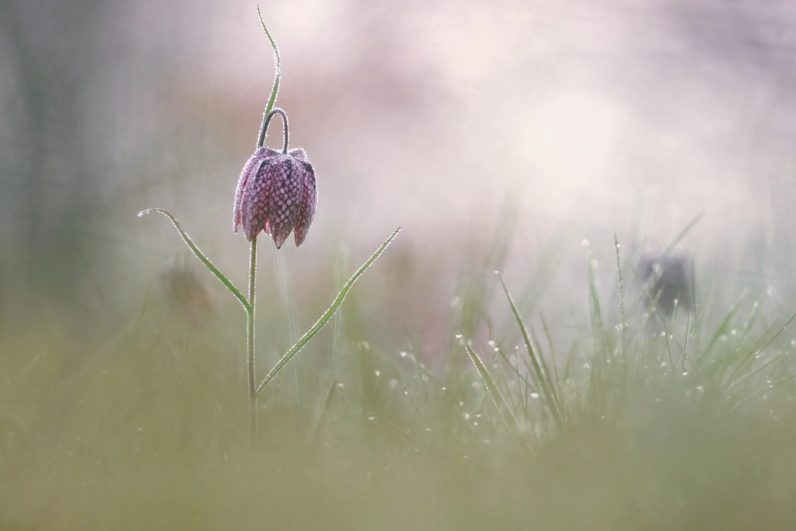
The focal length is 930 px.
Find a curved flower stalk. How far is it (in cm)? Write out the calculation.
Location: (274, 213)
Opposite edges: (252, 440), (259, 13)
Apparent span = √((259 − 252)² + (440 − 13)²) = 427 px
Actual span ≈ 16.3 cm
Depth = focal length × actual span / apparent span = 930 × 16.3 / 427 = 35.5 cm
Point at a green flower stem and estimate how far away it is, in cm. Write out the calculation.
Location: (250, 344)
Opposite edges: (250, 444), (254, 238)
Apparent span = √((254 − 250)² + (444 − 238)²) = 206 px
Actual span ≈ 6.9 cm
Depth = focal length × actual span / apparent span = 930 × 6.9 / 206 = 31.2 cm
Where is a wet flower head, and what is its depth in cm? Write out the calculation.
Location: (275, 190)
Opposite edges: (275, 246), (279, 108)
Apparent span = √((279 − 275)² + (246 − 108)²) = 138 px
Actual span ≈ 5.3 cm
Depth = focal length × actual span / apparent span = 930 × 5.3 / 138 = 35.7 cm
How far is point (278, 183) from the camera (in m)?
0.354
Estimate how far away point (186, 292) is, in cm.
49.4
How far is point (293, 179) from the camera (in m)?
0.357
